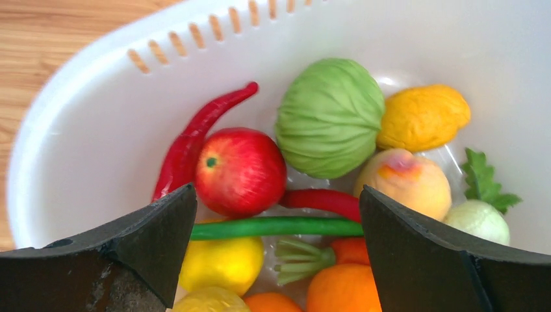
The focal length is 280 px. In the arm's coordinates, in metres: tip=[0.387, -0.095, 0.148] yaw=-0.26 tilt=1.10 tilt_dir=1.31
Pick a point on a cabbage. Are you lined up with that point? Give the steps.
Cabbage: pixel (330, 117)
Going straight down, the gripper lands at: (276, 201)
Offset right in the image ≈ 0.036 m
Offset up in the image ≈ 0.056 m
Image right, in the arm's axes = (cos(yaw), sin(yaw)) = (cos(-0.26), sin(-0.26)) = (0.966, -0.257)
Image up, in the arm's axes = (-sin(yaw), cos(yaw)) = (0.257, 0.966)
Move = offset right × image right + offset up × image up = 0.036 × (0.966, -0.257) + 0.056 × (0.257, 0.966) = (0.049, 0.045) m
Target = tip + move = (0.387, -0.095) + (0.049, 0.045) = (0.436, -0.050) m
Distance to move = √(0.049² + 0.045²) = 0.067 m
Lined up (within 0.02 m)? 0.067 ≥ 0.02, so no
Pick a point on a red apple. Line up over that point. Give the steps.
Red apple: pixel (240, 170)
Going straight down, the gripper lands at: (276, 201)
Offset right in the image ≈ -0.027 m
Offset up in the image ≈ 0.020 m
Image right, in the arm's axes = (cos(yaw), sin(yaw)) = (cos(-0.26), sin(-0.26)) = (0.966, -0.257)
Image up, in the arm's axes = (-sin(yaw), cos(yaw)) = (0.257, 0.966)
Move = offset right × image right + offset up × image up = -0.027 × (0.966, -0.257) + 0.020 × (0.257, 0.966) = (-0.021, 0.026) m
Target = tip + move = (0.387, -0.095) + (-0.021, 0.026) = (0.366, -0.069) m
Distance to move = √((-0.021)² + 0.026²) = 0.033 m
Lined up to begin with (within 0.02 m)? 0.033 ≥ 0.02, so no
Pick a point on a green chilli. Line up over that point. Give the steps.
Green chilli: pixel (279, 227)
Going straight down, the gripper lands at: (276, 201)
Offset right in the image ≈ 0.002 m
Offset up in the image ≈ -0.021 m
Image right, in the arm's axes = (cos(yaw), sin(yaw)) = (cos(-0.26), sin(-0.26)) = (0.966, -0.257)
Image up, in the arm's axes = (-sin(yaw), cos(yaw)) = (0.257, 0.966)
Move = offset right × image right + offset up × image up = 0.002 × (0.966, -0.257) + (-0.021) × (0.257, 0.966) = (-0.003, -0.021) m
Target = tip + move = (0.387, -0.095) + (-0.003, -0.021) = (0.384, -0.116) m
Distance to move = √((-0.003)² + (-0.021)²) = 0.021 m
Lined up to begin with (within 0.02 m)? 0.021 ≥ 0.02, so no
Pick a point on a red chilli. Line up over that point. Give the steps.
Red chilli: pixel (195, 136)
Going straight down, the gripper lands at: (276, 201)
Offset right in the image ≈ -0.060 m
Offset up in the image ≈ 0.044 m
Image right, in the arm's axes = (cos(yaw), sin(yaw)) = (cos(-0.26), sin(-0.26)) = (0.966, -0.257)
Image up, in the arm's axes = (-sin(yaw), cos(yaw)) = (0.257, 0.966)
Move = offset right × image right + offset up × image up = -0.060 × (0.966, -0.257) + 0.044 × (0.257, 0.966) = (-0.047, 0.058) m
Target = tip + move = (0.387, -0.095) + (-0.047, 0.058) = (0.340, -0.037) m
Distance to move = √((-0.047)² + 0.058²) = 0.075 m
Lined up to begin with (within 0.02 m)? 0.075 ≥ 0.02, so no
